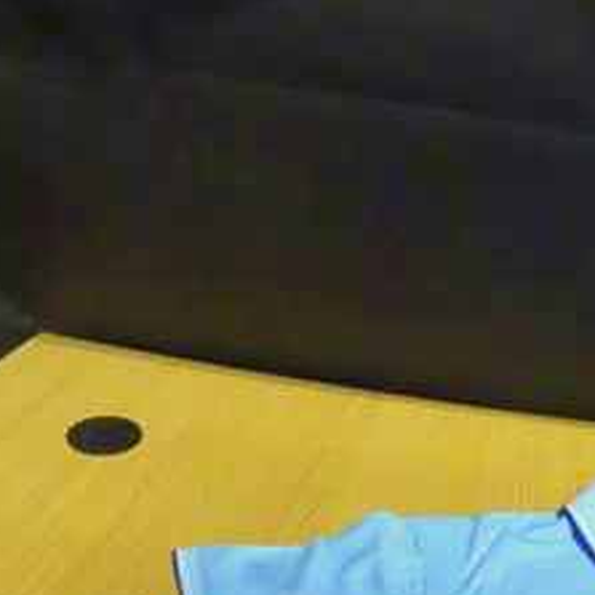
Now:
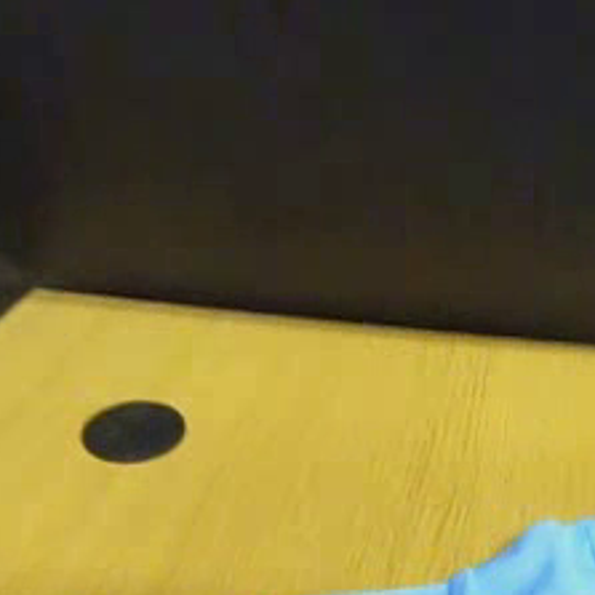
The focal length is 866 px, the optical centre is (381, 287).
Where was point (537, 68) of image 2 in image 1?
[394, 195]
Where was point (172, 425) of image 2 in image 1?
[132, 433]
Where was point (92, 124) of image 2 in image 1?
[90, 215]
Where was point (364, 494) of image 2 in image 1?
[253, 485]
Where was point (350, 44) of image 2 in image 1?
[268, 173]
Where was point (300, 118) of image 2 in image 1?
[233, 222]
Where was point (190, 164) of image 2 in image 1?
[158, 248]
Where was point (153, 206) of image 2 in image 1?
[130, 277]
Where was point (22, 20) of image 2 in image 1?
[47, 138]
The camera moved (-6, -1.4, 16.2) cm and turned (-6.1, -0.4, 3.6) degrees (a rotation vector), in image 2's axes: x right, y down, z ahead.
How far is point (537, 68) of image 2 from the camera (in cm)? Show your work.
Match in image 1: (394, 195)
Lens distortion: too large to triangulate
Estimated depth ≈ 34.5 cm
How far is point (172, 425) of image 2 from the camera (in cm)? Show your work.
Match in image 1: (132, 433)
Lens distortion: too large to triangulate
Estimated depth ≈ 39.3 cm
